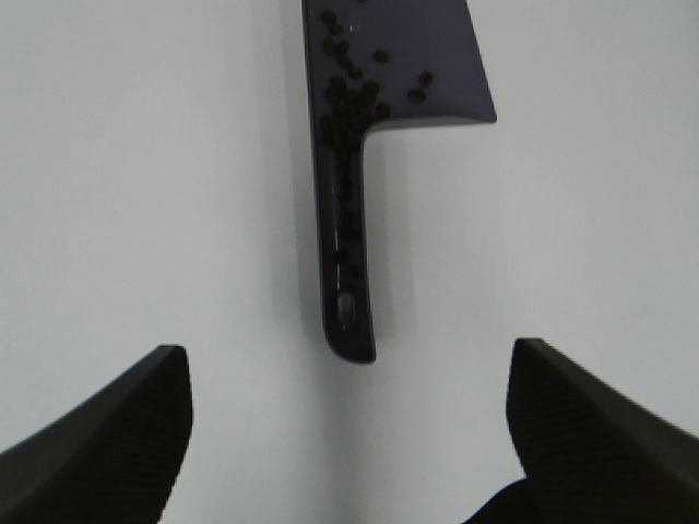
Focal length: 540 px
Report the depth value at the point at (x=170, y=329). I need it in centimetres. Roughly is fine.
33 centimetres

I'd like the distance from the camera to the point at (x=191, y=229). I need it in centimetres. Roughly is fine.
33 centimetres

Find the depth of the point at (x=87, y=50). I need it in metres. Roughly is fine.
0.33 metres

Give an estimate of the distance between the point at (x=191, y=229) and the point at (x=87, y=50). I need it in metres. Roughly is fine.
0.12 metres

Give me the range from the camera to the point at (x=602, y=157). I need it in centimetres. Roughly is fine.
35 centimetres

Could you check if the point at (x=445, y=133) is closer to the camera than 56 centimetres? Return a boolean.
true

